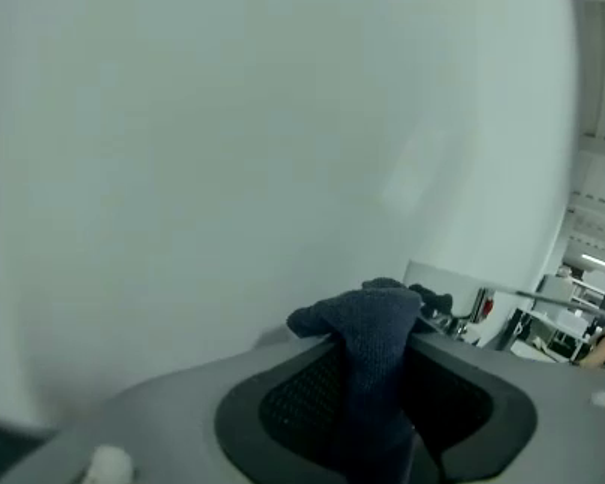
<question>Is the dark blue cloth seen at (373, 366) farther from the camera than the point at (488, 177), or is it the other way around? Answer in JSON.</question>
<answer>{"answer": "point at (488, 177)"}</answer>
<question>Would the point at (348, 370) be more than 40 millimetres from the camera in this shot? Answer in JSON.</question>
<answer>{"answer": true}</answer>
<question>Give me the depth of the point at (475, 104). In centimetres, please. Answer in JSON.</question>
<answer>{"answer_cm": 14.8}</answer>
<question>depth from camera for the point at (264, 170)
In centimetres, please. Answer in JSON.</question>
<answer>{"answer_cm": 9.9}</answer>
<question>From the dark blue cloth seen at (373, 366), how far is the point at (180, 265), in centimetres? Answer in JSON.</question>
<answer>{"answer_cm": 9.4}</answer>
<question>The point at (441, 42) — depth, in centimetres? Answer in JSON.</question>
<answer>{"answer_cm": 10.7}</answer>
